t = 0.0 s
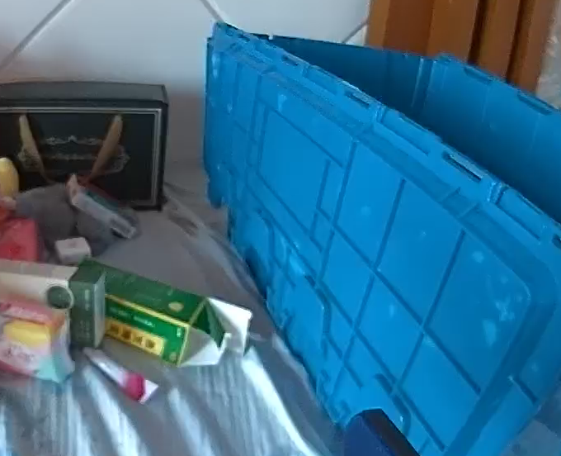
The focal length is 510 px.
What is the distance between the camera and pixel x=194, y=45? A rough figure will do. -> Roughly 0.87 meters
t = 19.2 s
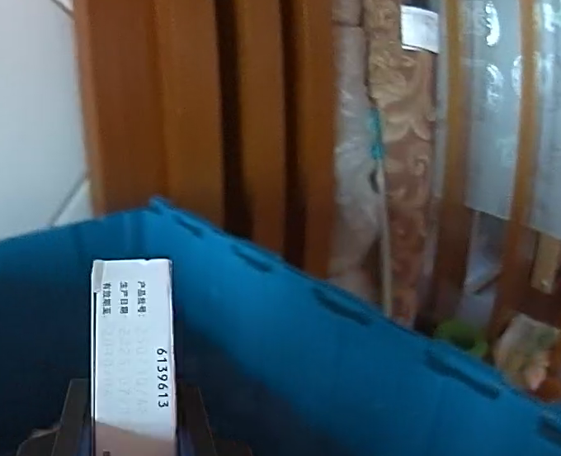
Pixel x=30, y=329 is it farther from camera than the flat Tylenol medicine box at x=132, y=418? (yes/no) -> Yes
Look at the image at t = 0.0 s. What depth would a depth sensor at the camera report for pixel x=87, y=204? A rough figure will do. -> Roughly 0.65 meters
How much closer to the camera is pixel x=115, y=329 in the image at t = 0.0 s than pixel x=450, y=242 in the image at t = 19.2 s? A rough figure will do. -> 0.89 meters
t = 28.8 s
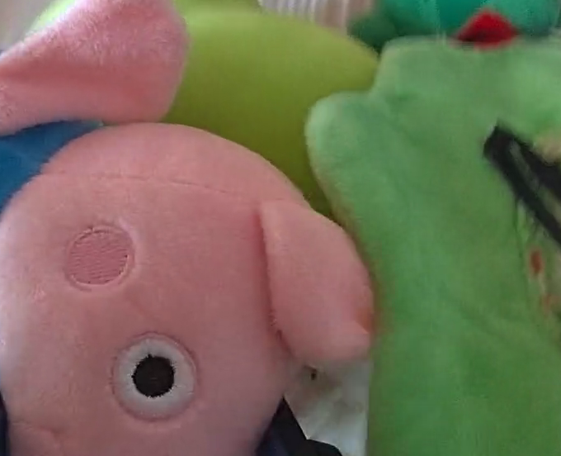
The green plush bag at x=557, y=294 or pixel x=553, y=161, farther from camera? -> Pixel x=553, y=161
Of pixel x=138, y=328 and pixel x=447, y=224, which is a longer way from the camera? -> Pixel x=447, y=224
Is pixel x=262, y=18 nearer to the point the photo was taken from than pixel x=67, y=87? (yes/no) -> No
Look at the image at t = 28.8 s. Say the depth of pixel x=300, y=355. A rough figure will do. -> Roughly 0.10 meters
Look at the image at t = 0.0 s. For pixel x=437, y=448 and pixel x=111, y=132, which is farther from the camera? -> Pixel x=111, y=132
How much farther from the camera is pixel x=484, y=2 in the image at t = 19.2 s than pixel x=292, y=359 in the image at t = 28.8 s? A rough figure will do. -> 1.07 meters
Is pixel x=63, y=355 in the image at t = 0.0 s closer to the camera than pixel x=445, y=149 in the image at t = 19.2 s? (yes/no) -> Yes
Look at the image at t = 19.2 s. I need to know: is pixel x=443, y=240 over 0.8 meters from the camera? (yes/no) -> Yes
